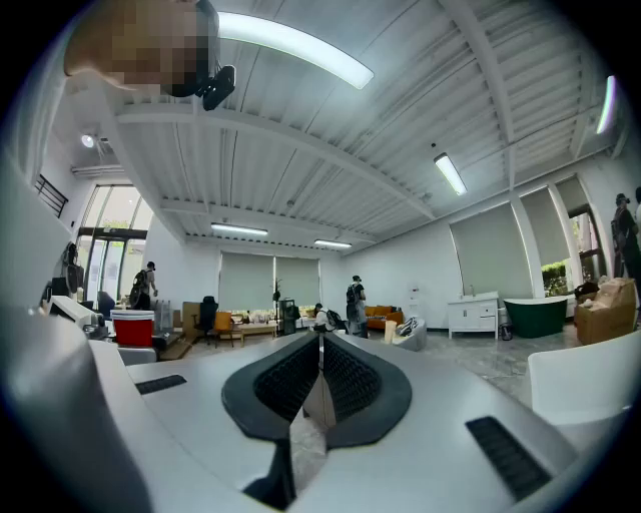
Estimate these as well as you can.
**Depth estimate for the spot at 393,229, please. Answer in a sentence.**
The spot at 393,229 appears at a camera distance of 13.4 feet.

**Estimate the camera's range to the spot at 290,201. Answer in a sentence.**
The camera is separated from the spot at 290,201 by 8.8 feet.

**which one is more distant the spot at 425,326 or the spot at 359,269
Answer in a sentence.**
Seen from the camera, of the spot at 425,326 and the spot at 359,269 the further one is the spot at 359,269.

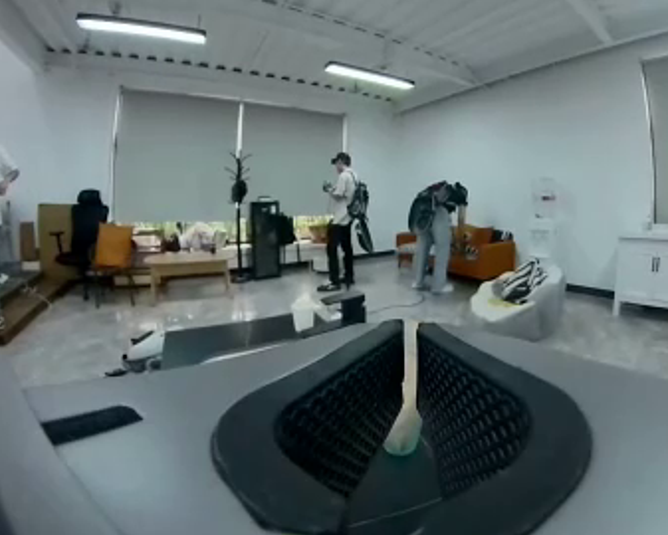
**Depth estimate for the spot at 308,272, please. Answer in a sentence.**
The spot at 308,272 appears at a camera distance of 14.7 feet.

**Estimate the camera's range to the spot at 639,355. Answer in a sentence.**
The camera is separated from the spot at 639,355 by 4.7 feet.

**which one is more distant the spot at 195,133 or the spot at 496,161
Answer in a sentence.**
Seen from the camera, of the spot at 195,133 and the spot at 496,161 the further one is the spot at 195,133.

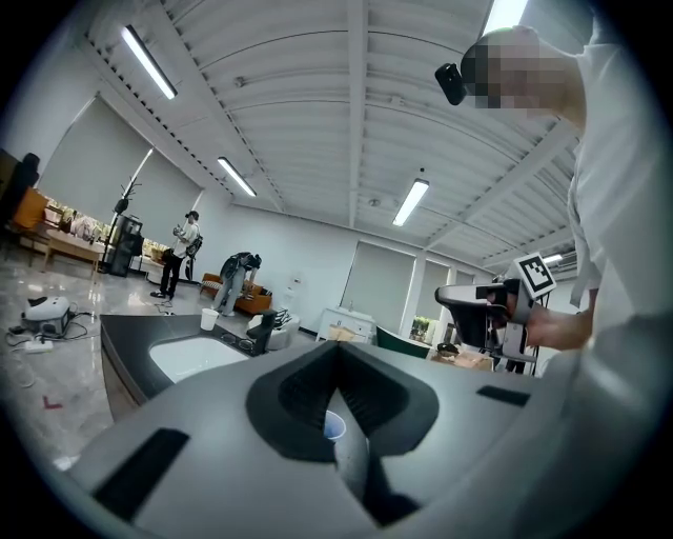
**Depth estimate for the spot at 273,150, please. Answer in a sentence.**
The spot at 273,150 appears at a camera distance of 6.9 feet.

**Estimate the camera's range to the spot at 347,284. Answer in a sentence.**
The camera is separated from the spot at 347,284 by 12.3 feet.

**which one is more distant the spot at 472,228 or the spot at 367,119
Answer in a sentence.**
Seen from the camera, of the spot at 472,228 and the spot at 367,119 the further one is the spot at 472,228.

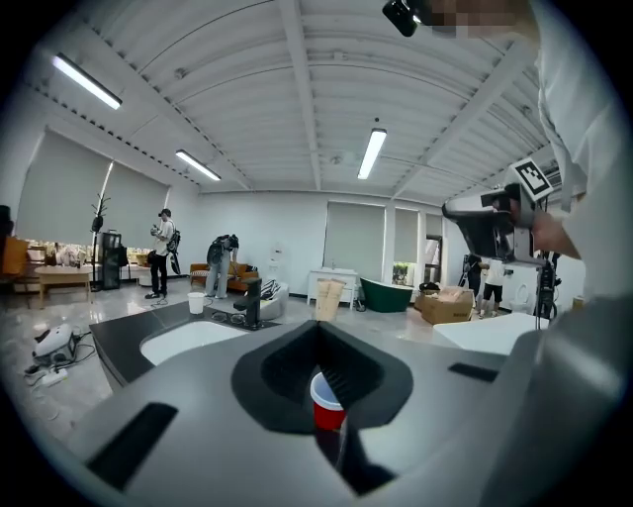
**Depth estimate for the spot at 408,332, please. Answer in a sentence.**
The spot at 408,332 appears at a camera distance of 6.5 feet.

**Estimate the camera's range to the spot at 294,285. Answer in a sentence.**
The camera is separated from the spot at 294,285 by 11.7 feet.

**which one is more distant the spot at 417,126 or the spot at 197,267
Answer in a sentence.**
Seen from the camera, of the spot at 417,126 and the spot at 197,267 the further one is the spot at 197,267.

